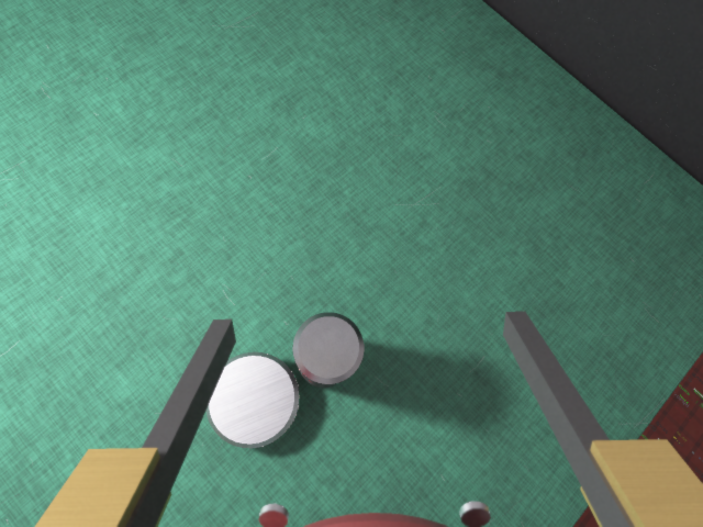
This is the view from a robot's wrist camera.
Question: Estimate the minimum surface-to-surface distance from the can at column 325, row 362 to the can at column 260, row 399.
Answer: 7 millimetres

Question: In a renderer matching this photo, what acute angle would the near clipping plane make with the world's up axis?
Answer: 72 degrees

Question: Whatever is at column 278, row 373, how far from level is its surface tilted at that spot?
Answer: 1 degree

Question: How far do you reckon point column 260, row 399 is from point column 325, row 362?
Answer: 117 millimetres

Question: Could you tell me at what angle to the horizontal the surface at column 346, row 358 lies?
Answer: 0 degrees

